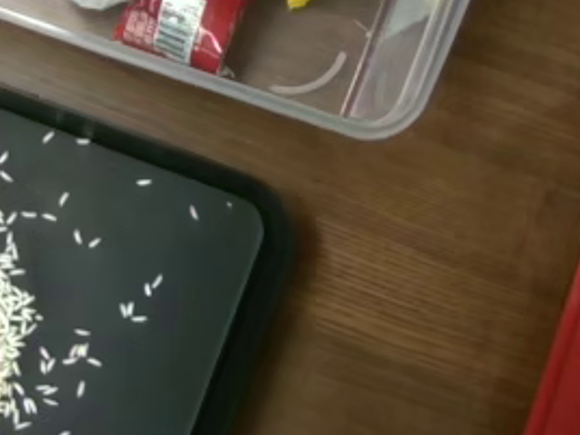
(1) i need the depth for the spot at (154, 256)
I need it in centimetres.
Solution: 31.6 centimeters.
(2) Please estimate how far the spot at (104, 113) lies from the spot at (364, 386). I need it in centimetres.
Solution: 17.1 centimeters.
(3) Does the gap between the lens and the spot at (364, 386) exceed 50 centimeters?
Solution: No.
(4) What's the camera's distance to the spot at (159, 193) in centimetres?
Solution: 31.4 centimeters.
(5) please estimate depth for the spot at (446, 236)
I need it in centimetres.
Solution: 32.9 centimeters.
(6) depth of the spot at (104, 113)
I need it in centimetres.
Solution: 31.6 centimeters.
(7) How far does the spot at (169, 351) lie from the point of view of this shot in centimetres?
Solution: 31.8 centimeters.
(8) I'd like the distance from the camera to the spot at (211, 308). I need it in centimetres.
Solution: 31.9 centimeters.
